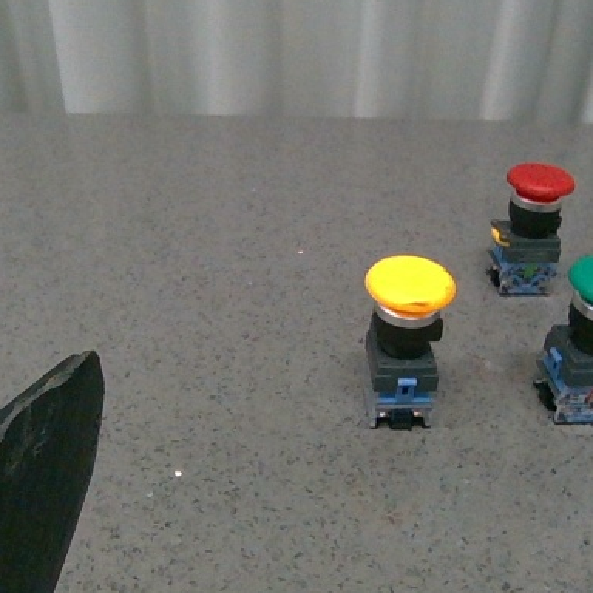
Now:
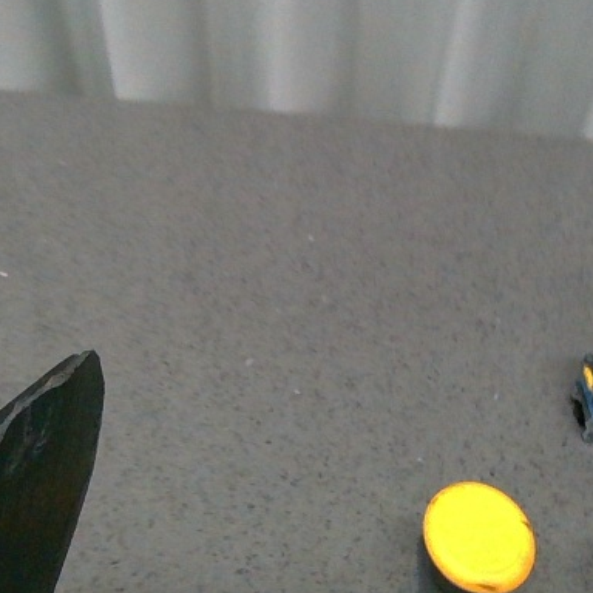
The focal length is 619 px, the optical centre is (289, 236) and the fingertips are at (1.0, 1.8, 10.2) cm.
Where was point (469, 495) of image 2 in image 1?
[400, 261]
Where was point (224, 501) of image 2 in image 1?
[193, 355]
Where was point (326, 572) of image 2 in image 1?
[289, 391]
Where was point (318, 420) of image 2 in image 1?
[272, 299]
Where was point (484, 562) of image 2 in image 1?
[415, 291]
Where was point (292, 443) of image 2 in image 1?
[251, 315]
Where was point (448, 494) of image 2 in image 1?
[383, 262]
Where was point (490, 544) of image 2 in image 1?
[419, 282]
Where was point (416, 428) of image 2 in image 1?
[358, 298]
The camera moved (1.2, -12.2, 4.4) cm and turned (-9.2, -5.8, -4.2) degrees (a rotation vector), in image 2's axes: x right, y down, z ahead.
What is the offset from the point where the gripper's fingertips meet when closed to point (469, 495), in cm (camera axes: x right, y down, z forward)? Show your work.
Same point in image 1: (400, 261)
Lens distortion: small
With the camera's turn undone = (400, 261) rotated by (9.2, 5.8, 4.2) degrees = (468, 171)
Shift in y = 171 - 495 = -324 px
Pixels from centre = 171 - 236 = -65 px
Depth = (focal length · move down - pixels from centre · move ahead) / shift = (619 · (-12.2) - (-65) · 4.4) / (-324) = (-7551.8 - (-286)) / (-324) = -7265.8 / (-324) = 22.4 cm
Right of the camera ≈ 6.6 cm
Down from the camera ≈ 9.5 cm
Offset = (right, down, depth) - fingertips = (6.6, 9.5, 22.4) - (1.0, 1.8, 10.2) = (5.6, 7.7, 12.2) cm
Between the fingers? no
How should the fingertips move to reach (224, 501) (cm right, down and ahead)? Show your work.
Same point in image 1: (193, 355)
Lens distortion: small
With the camera's turn undone = (193, 355) rotated by (9.2, 5.8, 4.2) degrees = (253, 249)
Shift in y = 249 - 501 = -252 px
Pixels from centre = 249 - 236 = 13 px
Depth = (focal length · move down - pixels from centre · move ahead) / shift = (619 · (-12.2) - 13 · 4.4) / (-252) = (-7551.8 - 57.2) / (-252) = -7609 / (-252) = 30.2 cm
Right of the camera = (x - centre x) · depth / focal length = (224 - 289) · 30.2 / 619 = -3.2 cm
Down from the camera = (y - centre y) · depth / focal length = (501 - 236) · 30.2 / 619 = 12.9 cm
Offset = (right, down, depth) - fingertips = (-3.2, 12.9, 30.2) - (1.0, 1.8, 10.2) = (-4.2, 11.1, 20.0) cm
Between the fingers? no
